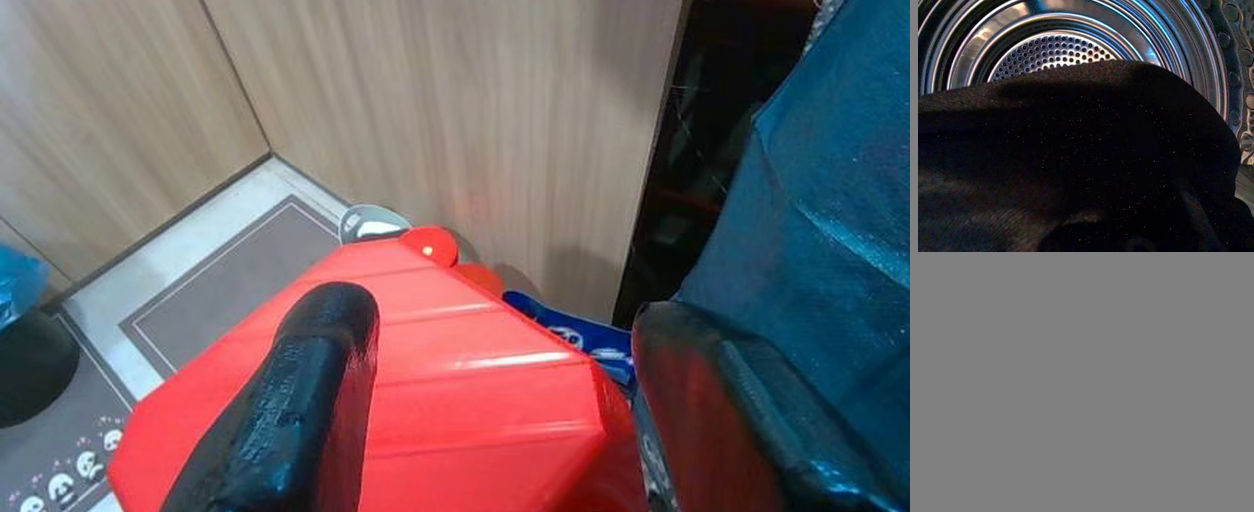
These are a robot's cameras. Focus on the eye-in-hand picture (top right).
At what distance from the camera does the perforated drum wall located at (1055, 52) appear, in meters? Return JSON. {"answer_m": 0.421}
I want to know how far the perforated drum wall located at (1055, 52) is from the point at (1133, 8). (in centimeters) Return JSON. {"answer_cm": 16.6}
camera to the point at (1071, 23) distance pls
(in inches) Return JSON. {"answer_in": 15.8}
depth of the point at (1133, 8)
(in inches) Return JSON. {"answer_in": 14.8}
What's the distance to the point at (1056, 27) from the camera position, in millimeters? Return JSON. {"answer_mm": 406}
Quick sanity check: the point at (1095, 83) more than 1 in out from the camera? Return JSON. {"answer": true}
